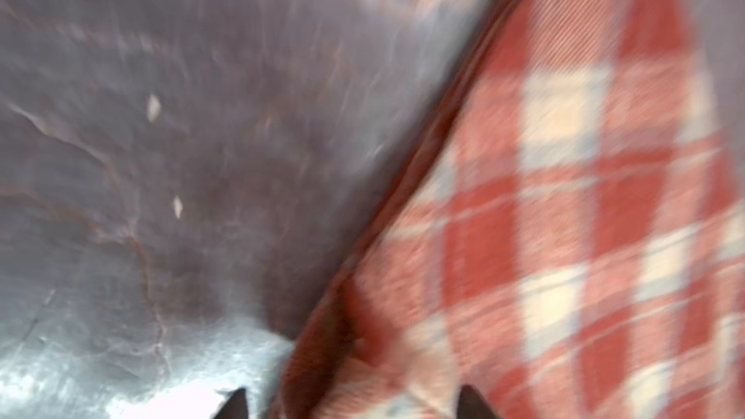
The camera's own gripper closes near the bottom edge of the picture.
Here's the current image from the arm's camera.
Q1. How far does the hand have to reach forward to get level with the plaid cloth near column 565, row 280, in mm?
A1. About 82 millimeters along the axis.

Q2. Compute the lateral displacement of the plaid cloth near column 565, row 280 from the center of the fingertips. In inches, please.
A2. 5 inches to the right, more or less.

